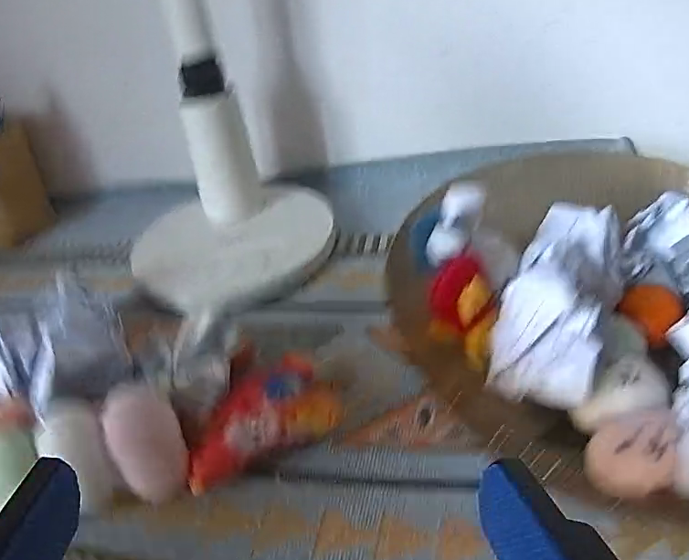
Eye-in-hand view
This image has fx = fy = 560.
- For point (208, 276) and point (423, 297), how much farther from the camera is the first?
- roughly 11.3 cm
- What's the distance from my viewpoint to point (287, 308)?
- roughly 36.1 cm
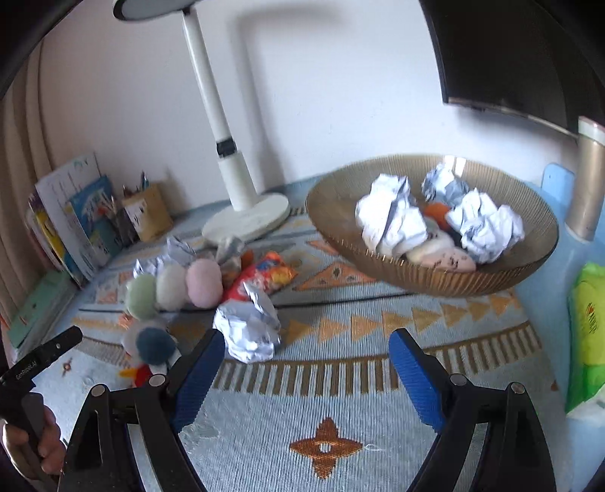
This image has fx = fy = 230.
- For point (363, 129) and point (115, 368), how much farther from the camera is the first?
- roughly 17.1 cm
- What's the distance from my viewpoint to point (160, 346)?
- roughly 16.3 cm
